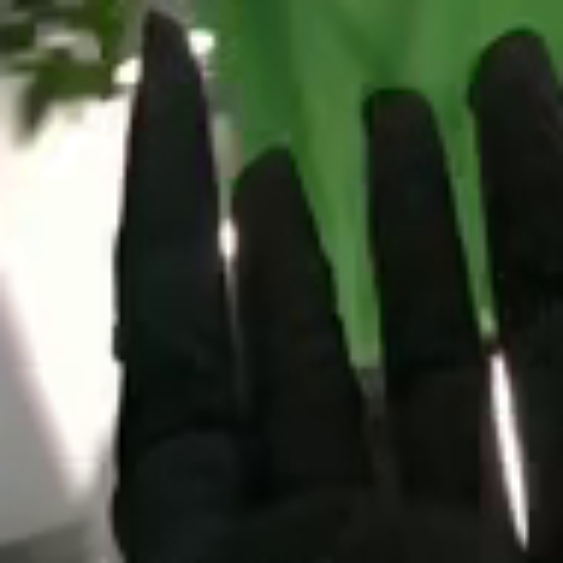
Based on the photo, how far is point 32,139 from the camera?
3.19 metres

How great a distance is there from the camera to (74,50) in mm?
3069

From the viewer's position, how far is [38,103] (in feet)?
10.32

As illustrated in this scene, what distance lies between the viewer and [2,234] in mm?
3138
